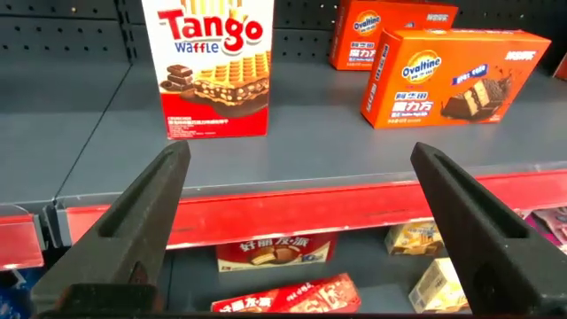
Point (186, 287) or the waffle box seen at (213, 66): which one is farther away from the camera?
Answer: Point (186, 287) is farther.
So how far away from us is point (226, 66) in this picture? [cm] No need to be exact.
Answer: Around 27 centimetres.
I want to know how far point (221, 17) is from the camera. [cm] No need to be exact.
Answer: 25 centimetres from the camera.
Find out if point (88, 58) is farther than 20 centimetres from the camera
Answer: yes
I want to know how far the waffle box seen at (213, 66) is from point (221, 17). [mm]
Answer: About 43 millimetres, straight-line.
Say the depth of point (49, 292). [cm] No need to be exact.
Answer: That's 6 centimetres.
